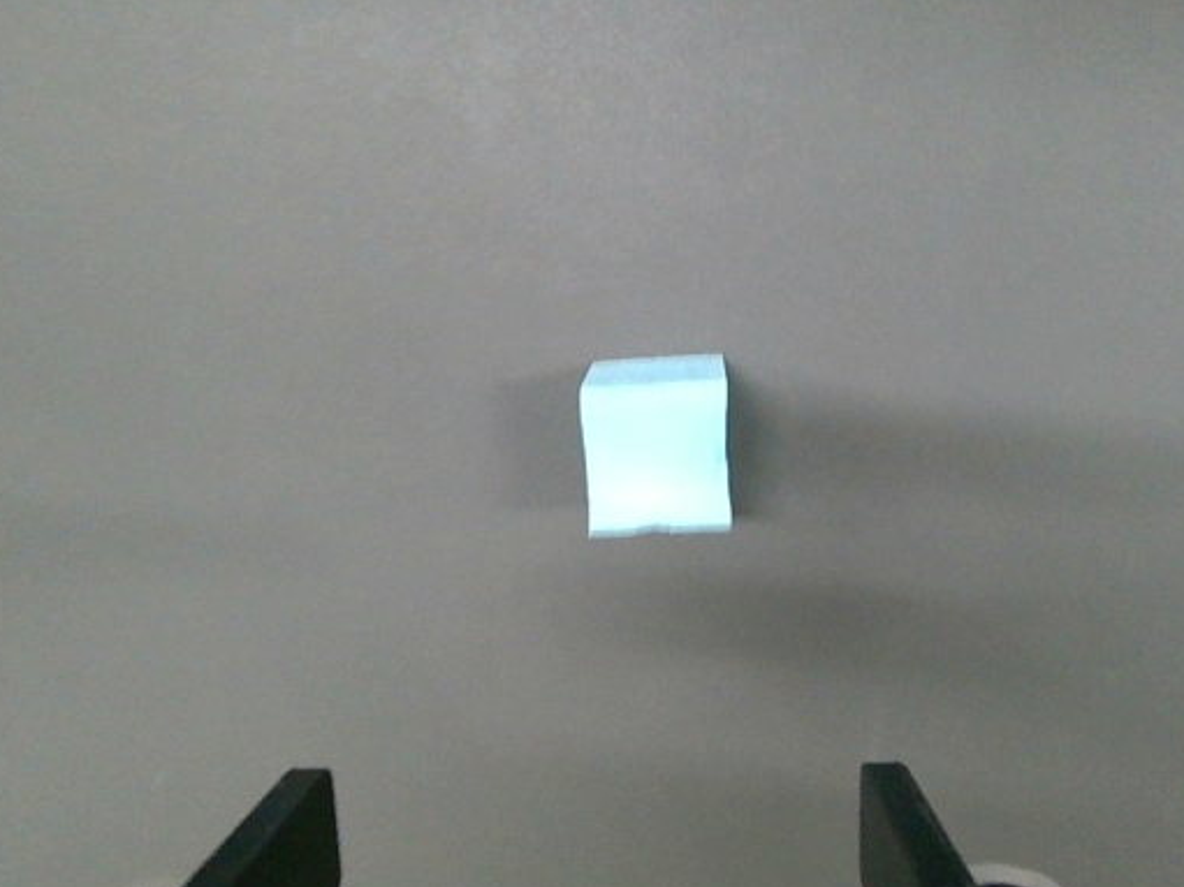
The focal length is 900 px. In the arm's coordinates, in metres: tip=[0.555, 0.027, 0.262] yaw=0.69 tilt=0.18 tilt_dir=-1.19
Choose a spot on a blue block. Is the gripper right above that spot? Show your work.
Blue block: at (659, 448)
Going straight down, the gripper lands at: (663, 492)
Error right in the image ~ -0.002 m
Error up in the image ~ 0.018 m
Image right, in the arm's axes = (cos(yaw), sin(yaw)) = (cos(0.69), sin(0.69)) = (0.771, 0.637)
Image up, in the arm's axes = (-sin(yaw), cos(yaw)) = (-0.637, 0.771)
Move = error right * image right + error up * image up = -0.002 * (0.771, 0.637) + 0.018 * (-0.637, 0.771) = (-0.013, 0.013) m
New position = tip + move = (0.555, 0.027) + (-0.013, 0.013) = (0.542, 0.040) m
Distance to move = sqrt((-0.013)**2 + 0.013**2) = 0.018 m
Lined up (within 0.02 m)? 0.018 < 0.02, so yes
